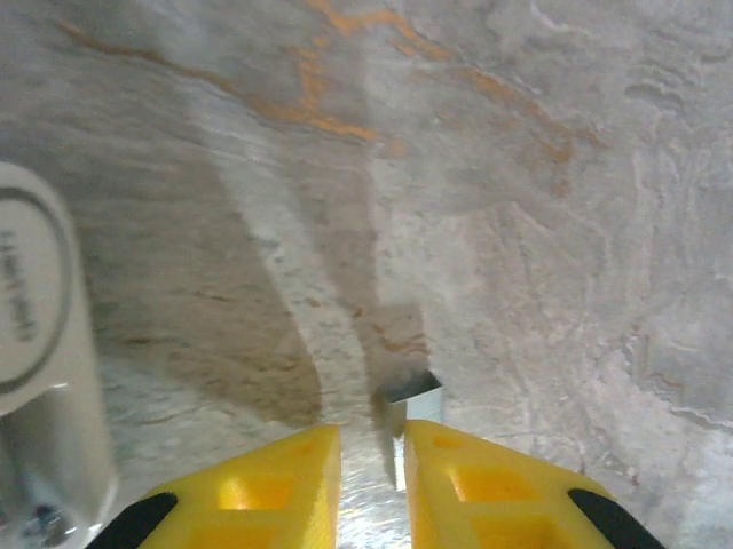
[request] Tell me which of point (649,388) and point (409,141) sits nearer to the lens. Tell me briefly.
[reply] Going with point (409,141).
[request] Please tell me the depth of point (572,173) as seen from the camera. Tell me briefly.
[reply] 0.090 metres from the camera.
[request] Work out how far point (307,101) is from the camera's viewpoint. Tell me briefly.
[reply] Depth: 0.067 metres.
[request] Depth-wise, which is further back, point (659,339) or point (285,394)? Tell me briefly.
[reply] Looks like point (659,339).
